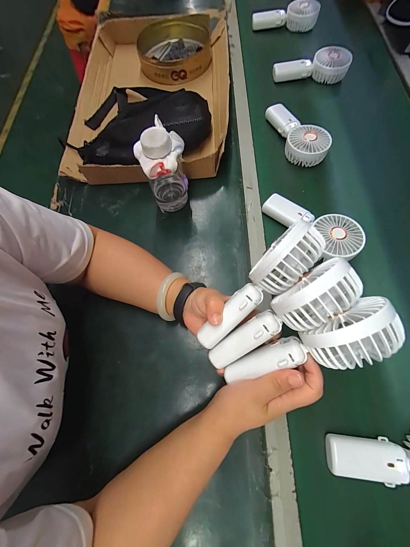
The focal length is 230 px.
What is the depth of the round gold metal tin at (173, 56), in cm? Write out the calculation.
Endpoints: (137, 50), (211, 50)
Physical span ≈ 19.1 cm
Apparent span = 211 - 137 = 74 px
Distance = focal length · physical span / apparent span = 230 · 19.1 / 74 = 59.4 cm
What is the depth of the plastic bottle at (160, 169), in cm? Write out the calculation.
Endpoints: (148, 127), (185, 205)
Physical span ≈ 14.9 cm
Apparent span = √((185 - 148)² + (205 - 127)²) = 86 px
Distance = focal length · physical span / apparent span = 230 · 14.9 / 86 = 39.8 cm
